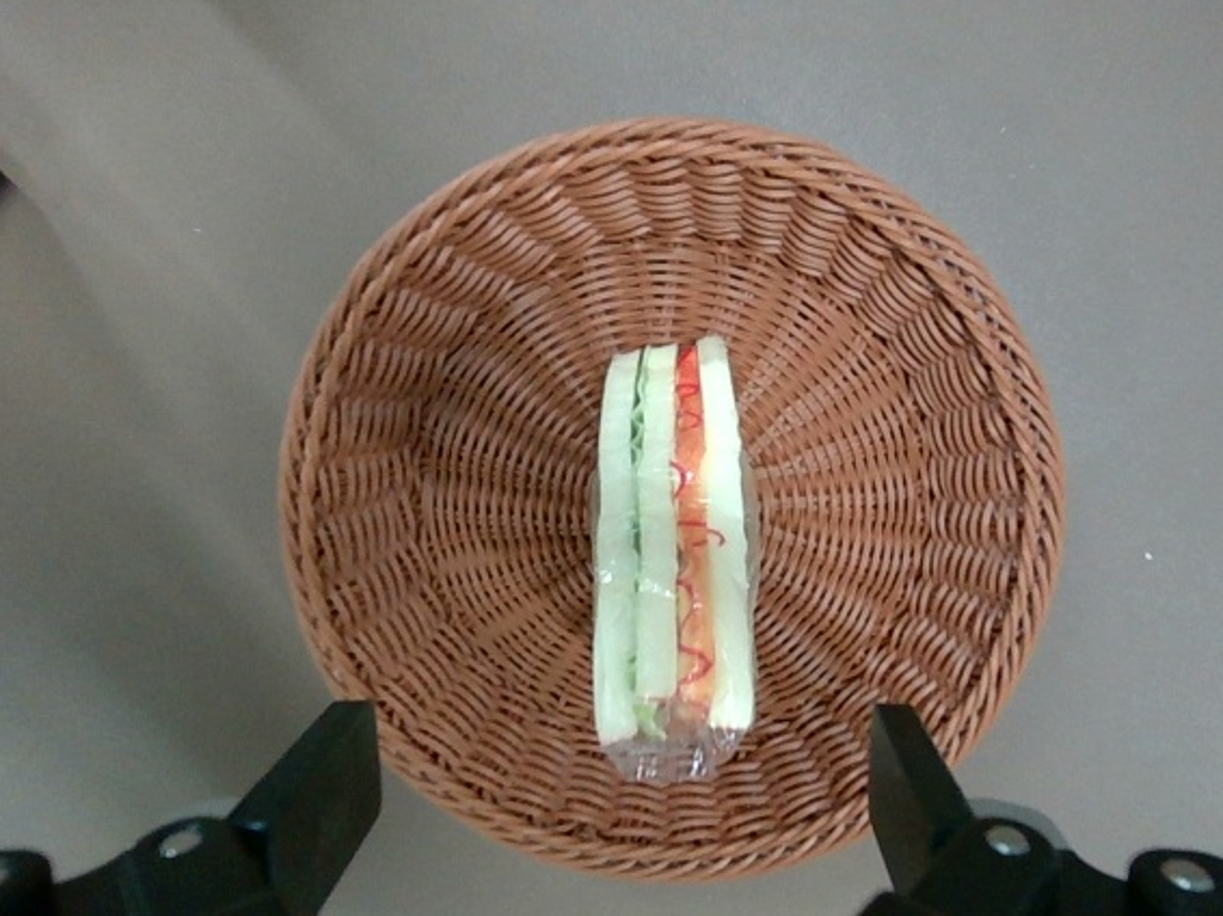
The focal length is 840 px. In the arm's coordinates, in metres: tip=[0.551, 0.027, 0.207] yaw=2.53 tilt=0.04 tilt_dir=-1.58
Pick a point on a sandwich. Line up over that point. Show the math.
Sandwich: pixel (673, 567)
Where the gripper would land: (659, 571)
Gap right in the picture ≈ 0.004 m
Gap up in the picture ≈ 0.001 m
Picture right, in the arm's axes = (cos(yaw), sin(yaw)) = (cos(2.53), sin(2.53)) = (-0.819, 0.574)
Picture up, in the arm's axes = (-sin(yaw), cos(yaw)) = (-0.574, -0.819)
Move = gap right * picture right + gap up * picture up = 0.004 * (-0.819, 0.574) + 0.001 * (-0.574, -0.819) = (-0.004, 0.001) m
Goal = tip + move = (0.551, 0.027) + (-0.004, 0.001) = (0.547, 0.028) m
Length of the move = sqrt((-0.004)^2 + 0.001^2) = 0.004 m
Lined up already (within 0.02 m)? 0.004 < 0.02, so yes
